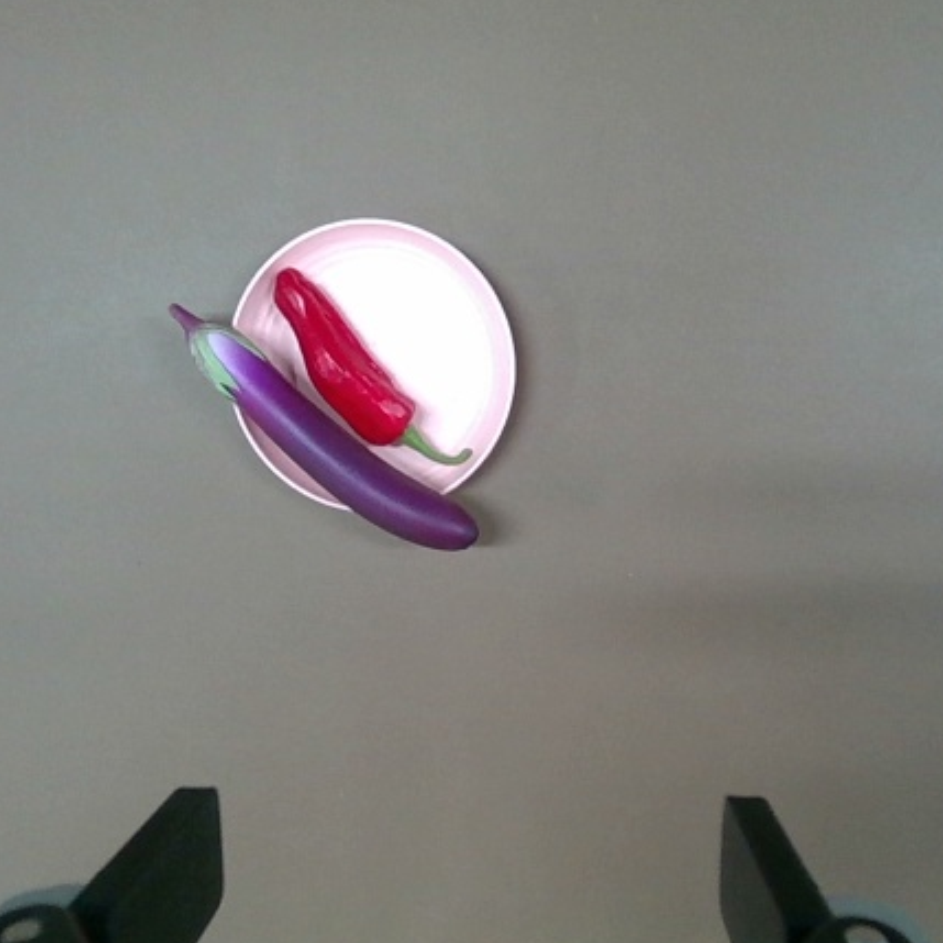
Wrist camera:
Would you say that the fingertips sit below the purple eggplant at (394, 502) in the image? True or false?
true
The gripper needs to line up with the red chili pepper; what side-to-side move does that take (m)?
0.104 meters to the left
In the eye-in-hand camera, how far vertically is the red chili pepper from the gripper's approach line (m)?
0.119 meters up
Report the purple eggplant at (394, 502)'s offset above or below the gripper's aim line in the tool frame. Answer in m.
0.042 meters up
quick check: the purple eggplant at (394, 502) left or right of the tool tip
left
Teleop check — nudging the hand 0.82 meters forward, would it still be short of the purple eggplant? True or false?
false
